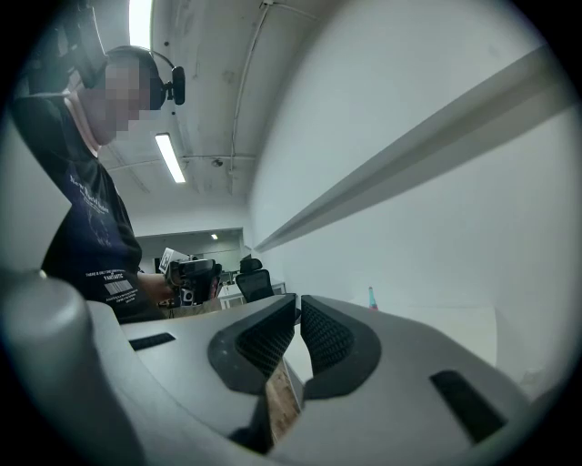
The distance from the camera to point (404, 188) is 20 inches.
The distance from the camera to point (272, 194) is 65 inches.
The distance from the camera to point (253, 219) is 118 inches.
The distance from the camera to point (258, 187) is 90 inches.
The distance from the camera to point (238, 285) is 61 inches.
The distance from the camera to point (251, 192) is 116 inches.
